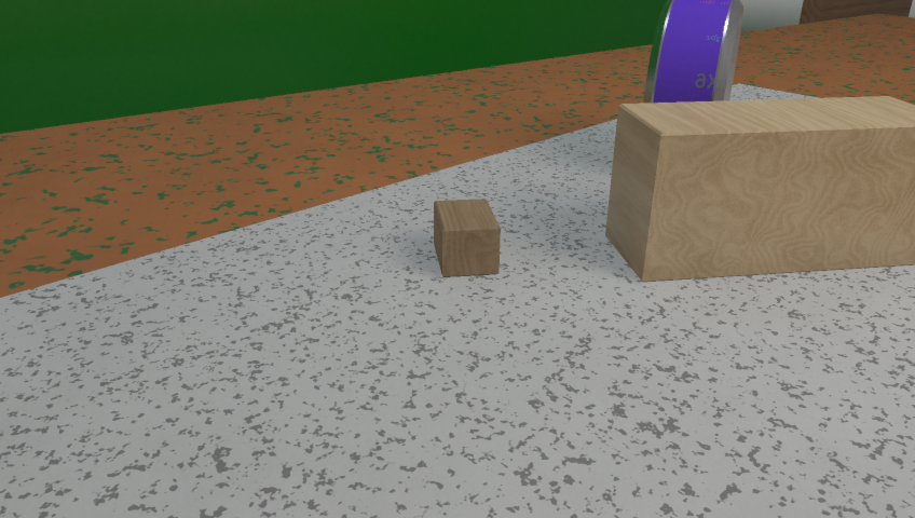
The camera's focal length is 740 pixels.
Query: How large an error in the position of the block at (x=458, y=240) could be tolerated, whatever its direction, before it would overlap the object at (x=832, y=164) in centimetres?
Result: 5
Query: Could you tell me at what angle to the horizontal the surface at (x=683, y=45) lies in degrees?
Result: 55
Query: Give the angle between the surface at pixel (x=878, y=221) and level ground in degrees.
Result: 90
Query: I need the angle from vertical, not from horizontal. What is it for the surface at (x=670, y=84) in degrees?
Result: 11
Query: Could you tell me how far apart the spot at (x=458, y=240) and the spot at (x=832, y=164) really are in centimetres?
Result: 13
